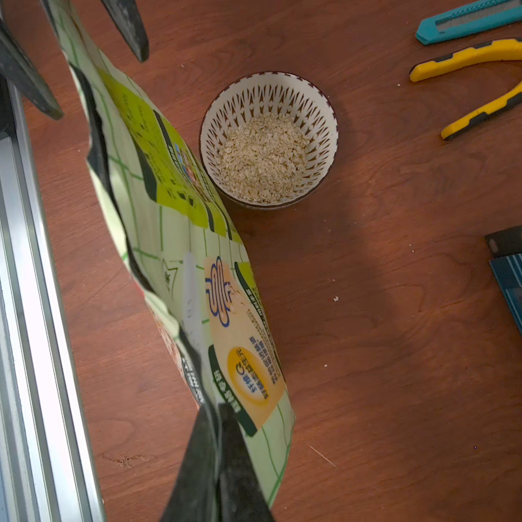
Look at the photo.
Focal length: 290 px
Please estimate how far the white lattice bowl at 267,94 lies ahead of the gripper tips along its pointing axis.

240 millimeters

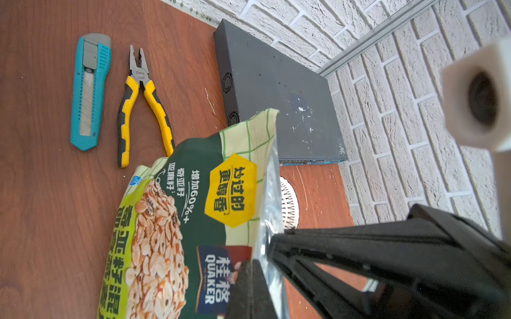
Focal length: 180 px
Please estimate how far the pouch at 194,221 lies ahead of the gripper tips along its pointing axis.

41 millimeters

